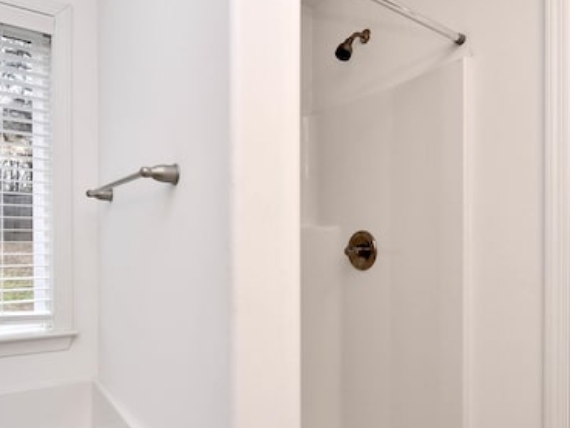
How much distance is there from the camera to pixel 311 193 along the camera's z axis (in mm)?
2094

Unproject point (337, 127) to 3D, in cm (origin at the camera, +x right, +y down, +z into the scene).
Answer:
(24, -40, 195)

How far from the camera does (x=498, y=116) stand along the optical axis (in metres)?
1.39

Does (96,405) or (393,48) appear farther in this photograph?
(393,48)

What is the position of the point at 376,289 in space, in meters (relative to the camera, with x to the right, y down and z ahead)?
(0.38, 0.33, 1.71)

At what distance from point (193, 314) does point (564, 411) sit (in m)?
1.14

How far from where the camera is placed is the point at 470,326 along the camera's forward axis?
4.55 ft

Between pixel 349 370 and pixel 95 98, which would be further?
pixel 349 370

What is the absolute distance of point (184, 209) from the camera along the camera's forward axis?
0.80 metres

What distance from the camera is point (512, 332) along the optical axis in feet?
4.27

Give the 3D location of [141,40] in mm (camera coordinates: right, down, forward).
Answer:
(-397, -465, 1085)

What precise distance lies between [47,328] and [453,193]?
5.03ft

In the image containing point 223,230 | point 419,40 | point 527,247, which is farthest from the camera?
point 419,40

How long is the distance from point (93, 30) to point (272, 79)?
1185 mm

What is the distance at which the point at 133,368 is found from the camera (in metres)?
1.07

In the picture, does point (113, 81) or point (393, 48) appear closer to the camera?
point (113, 81)

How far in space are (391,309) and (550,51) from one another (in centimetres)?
100

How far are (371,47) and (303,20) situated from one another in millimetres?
552

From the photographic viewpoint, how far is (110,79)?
52.9 inches

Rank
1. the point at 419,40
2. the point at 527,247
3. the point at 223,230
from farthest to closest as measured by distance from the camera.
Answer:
the point at 419,40 → the point at 527,247 → the point at 223,230

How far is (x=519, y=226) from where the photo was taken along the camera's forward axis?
1.32 metres

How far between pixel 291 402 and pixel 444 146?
3.75 feet

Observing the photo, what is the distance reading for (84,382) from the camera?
53.2 inches
